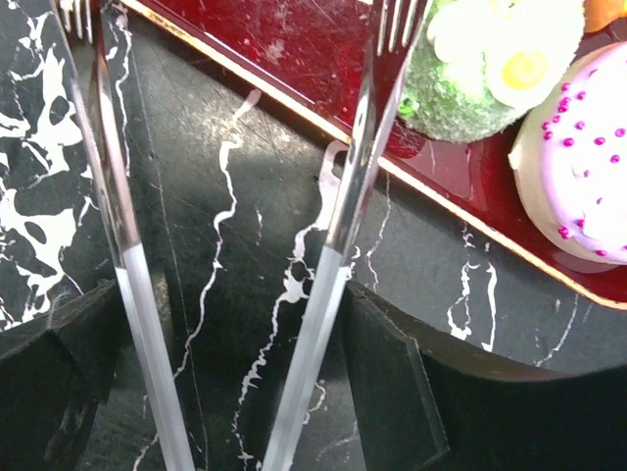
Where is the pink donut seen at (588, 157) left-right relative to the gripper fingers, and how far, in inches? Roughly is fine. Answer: 4 inches right
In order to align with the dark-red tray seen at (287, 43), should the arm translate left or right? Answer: right
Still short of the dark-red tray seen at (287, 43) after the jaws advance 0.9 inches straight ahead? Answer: yep
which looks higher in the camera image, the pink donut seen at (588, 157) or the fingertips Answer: the pink donut seen at (588, 157)
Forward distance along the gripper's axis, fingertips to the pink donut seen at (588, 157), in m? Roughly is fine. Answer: 0.01 metres
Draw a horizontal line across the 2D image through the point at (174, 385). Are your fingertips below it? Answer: nope
